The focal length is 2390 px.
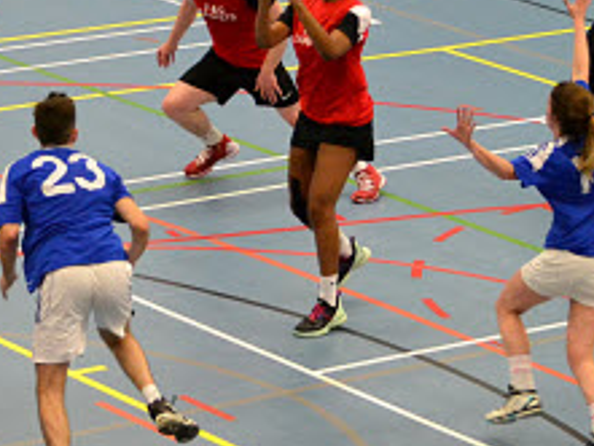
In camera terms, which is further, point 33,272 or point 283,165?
point 283,165

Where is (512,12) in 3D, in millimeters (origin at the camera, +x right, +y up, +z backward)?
(1874, 1842, -20971)

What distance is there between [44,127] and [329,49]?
2815mm

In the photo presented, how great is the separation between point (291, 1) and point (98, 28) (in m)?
6.71

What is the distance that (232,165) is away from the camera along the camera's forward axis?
16802mm

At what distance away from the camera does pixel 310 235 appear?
15504 millimetres

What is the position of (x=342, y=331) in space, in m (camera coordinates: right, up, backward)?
(0.26, -0.63, -13.88)

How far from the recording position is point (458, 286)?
14697 millimetres

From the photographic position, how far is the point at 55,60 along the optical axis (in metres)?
18.9

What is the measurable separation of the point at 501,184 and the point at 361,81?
3114 millimetres

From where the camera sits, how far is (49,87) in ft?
59.6

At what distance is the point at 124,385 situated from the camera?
42.4 ft

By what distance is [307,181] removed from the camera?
550 inches

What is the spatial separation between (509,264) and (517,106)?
3.43 m

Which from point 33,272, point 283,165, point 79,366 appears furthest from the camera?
point 283,165

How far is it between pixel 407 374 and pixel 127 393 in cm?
159

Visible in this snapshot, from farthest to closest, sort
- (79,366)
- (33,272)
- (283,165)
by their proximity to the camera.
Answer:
(283,165) > (79,366) > (33,272)

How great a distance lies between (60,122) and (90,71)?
7.59m

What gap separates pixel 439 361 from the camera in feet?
44.3

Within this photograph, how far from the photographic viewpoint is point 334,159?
45.0 feet

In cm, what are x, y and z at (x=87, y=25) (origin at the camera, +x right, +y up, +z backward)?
(-175, 165, -1990)

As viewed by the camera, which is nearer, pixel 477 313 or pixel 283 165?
pixel 477 313
